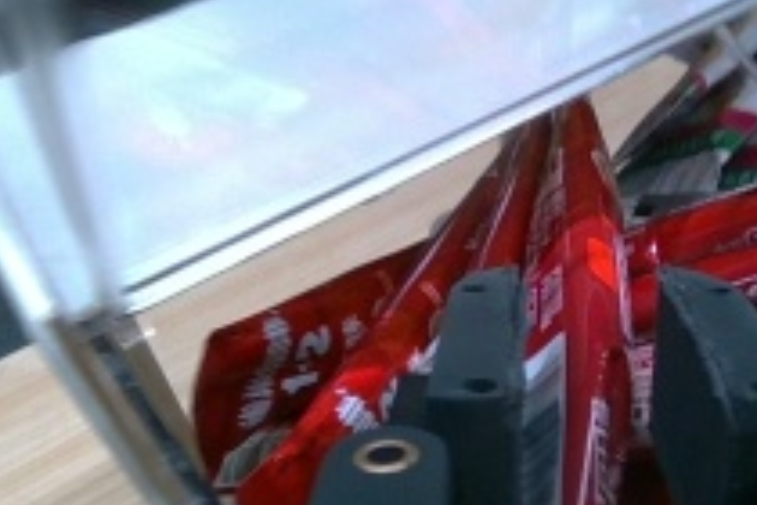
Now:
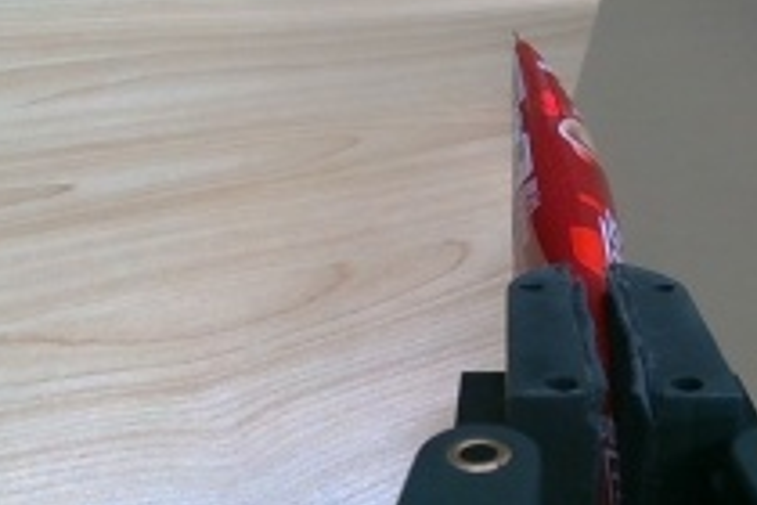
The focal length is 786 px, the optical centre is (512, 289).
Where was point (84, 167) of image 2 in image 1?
out of view
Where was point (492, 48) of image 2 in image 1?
hidden
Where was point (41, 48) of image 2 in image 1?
out of view
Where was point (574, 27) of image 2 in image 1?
hidden
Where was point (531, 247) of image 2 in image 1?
moved
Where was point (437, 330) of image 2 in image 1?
out of view
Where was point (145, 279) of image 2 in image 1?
out of view
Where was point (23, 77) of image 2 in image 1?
out of view
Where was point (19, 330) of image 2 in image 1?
out of view
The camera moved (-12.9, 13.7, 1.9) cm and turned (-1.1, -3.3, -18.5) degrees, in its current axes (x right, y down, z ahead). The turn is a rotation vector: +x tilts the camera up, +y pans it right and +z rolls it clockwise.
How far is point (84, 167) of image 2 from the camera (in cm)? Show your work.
Match in image 1: out of view, so can't triangulate
Depth by eye ≈ 26.0 cm
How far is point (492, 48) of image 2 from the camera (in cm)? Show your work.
Match in image 1: hidden, so can't triangulate
Depth by eye ≈ 35.4 cm
